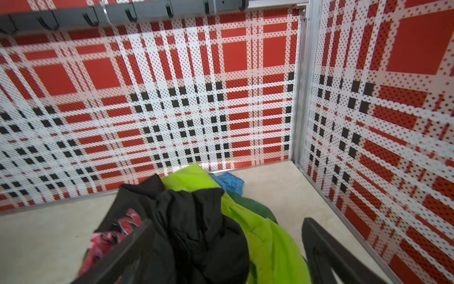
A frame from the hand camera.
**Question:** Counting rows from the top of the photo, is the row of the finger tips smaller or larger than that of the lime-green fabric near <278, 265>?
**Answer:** Smaller.

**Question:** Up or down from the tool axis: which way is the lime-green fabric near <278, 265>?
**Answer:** Down.

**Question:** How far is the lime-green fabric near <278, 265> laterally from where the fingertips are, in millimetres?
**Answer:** Right: 76 mm.

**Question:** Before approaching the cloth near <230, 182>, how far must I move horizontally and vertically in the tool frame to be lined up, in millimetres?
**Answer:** Right: 9 mm, then down: 244 mm.

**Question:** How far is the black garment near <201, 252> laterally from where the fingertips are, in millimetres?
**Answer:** Left: 34 mm.

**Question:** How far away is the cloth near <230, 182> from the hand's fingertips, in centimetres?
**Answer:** ~39.9 cm.

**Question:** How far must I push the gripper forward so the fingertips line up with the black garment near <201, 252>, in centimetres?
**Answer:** ~5.6 cm.

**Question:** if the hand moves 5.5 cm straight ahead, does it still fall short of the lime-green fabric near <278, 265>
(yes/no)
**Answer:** Yes.

